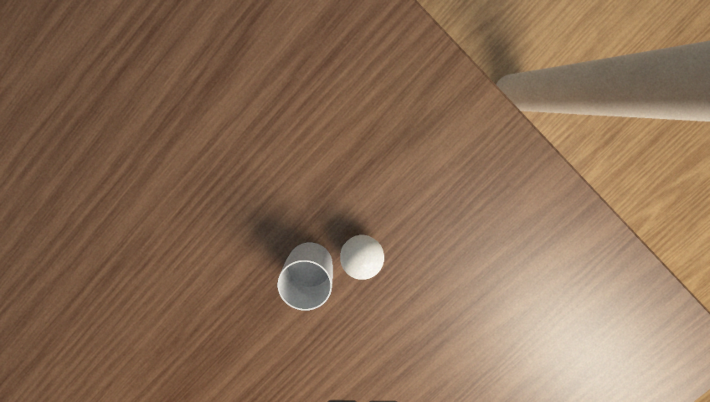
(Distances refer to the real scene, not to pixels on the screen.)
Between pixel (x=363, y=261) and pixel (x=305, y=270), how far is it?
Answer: 2 inches
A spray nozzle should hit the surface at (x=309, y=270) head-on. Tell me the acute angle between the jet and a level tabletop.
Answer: 90 degrees
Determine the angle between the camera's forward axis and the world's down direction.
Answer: 13 degrees
